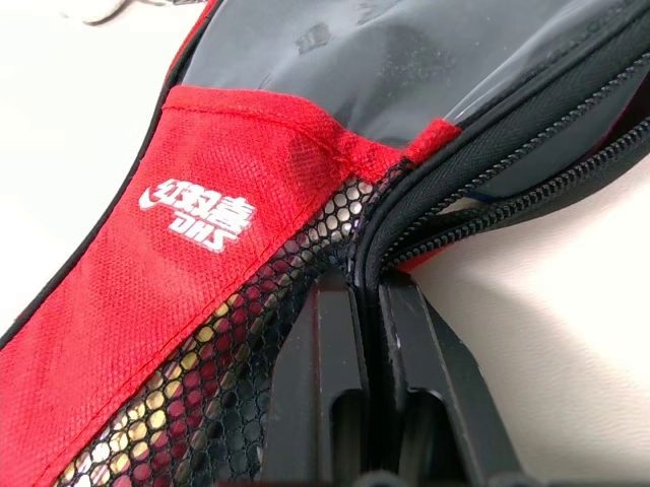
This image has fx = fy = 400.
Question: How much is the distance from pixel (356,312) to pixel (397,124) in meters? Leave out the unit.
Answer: 0.055

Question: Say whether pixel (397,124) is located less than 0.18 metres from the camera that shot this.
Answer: yes

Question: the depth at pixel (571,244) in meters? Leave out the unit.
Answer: 0.097

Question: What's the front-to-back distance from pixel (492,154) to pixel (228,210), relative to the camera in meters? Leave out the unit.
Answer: 0.026

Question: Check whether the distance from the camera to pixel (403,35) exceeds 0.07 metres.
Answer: yes

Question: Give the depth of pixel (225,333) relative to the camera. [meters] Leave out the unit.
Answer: 0.091

